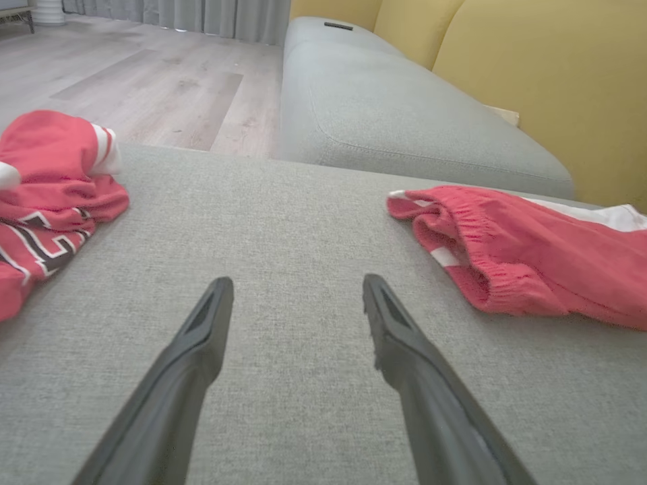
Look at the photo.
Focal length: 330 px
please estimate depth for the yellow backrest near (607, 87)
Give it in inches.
27.8
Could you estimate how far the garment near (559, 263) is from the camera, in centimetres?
22.2
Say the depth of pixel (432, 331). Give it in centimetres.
20.3
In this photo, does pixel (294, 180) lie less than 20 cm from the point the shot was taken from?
No.
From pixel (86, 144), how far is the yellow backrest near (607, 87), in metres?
0.929
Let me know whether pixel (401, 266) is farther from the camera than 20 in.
No.
